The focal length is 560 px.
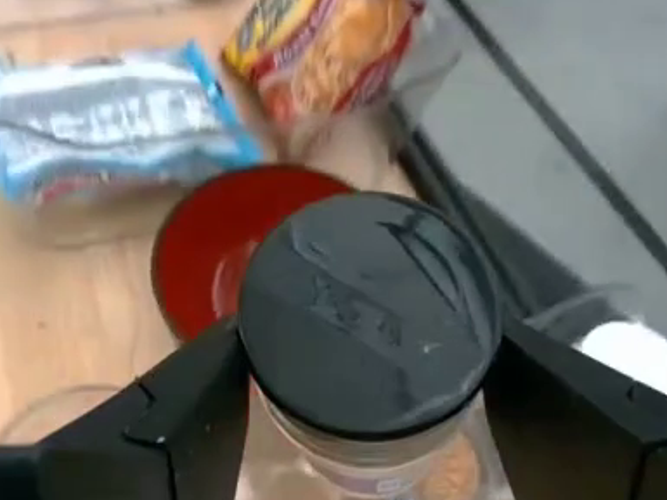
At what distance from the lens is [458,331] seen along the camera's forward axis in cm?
8.8

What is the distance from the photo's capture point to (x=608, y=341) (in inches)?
8.09

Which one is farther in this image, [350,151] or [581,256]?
[581,256]

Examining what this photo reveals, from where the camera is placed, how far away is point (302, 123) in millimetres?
343

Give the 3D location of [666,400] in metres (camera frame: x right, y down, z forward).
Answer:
(0.041, 0.018, 0.070)

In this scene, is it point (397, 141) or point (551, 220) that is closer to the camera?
point (397, 141)

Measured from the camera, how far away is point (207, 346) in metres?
0.09

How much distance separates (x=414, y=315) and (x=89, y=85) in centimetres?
27.2

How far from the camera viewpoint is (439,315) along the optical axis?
9.0 centimetres

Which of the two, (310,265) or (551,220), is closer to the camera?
(310,265)

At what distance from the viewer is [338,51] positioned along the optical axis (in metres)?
0.33

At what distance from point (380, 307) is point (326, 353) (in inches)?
0.45

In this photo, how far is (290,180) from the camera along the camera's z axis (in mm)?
273

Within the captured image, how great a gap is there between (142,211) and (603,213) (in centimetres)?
151.8

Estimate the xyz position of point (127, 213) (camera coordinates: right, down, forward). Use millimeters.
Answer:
(-120, -21, 318)

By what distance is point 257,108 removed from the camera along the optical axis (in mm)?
379

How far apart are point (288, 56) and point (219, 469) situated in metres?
0.30
